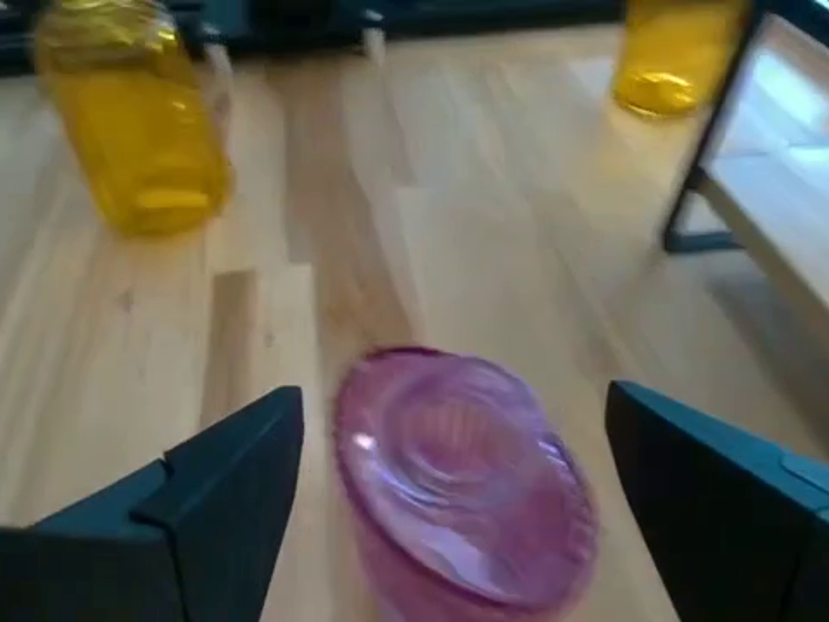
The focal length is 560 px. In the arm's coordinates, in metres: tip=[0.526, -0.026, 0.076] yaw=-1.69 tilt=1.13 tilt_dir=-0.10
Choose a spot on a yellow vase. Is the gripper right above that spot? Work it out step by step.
Yellow vase: pixel (114, 69)
Spot straight below the gripper: (448, 563)
Error right in the image ≈ -0.128 m
Error up in the image ≈ 0.161 m
Image right, in the arm's axes = (cos(yaw), sin(yaw)) = (cos(-1.69), sin(-1.69)) = (-0.119, -0.993)
Image up, in the arm's axes = (-sin(yaw), cos(yaw)) = (0.993, -0.119)
Move = error right × image right + error up × image up = -0.128 × (-0.119, -0.993) + 0.161 × (0.993, -0.119) = (0.175, 0.108) m
Goal = tip + move = (0.526, -0.026) + (0.175, 0.108) = (0.701, 0.082) m
Length of the move = √(0.175² + 0.108²) = 0.206 m
Lined up (within 0.02 m)? 0.206 ≥ 0.02, so no
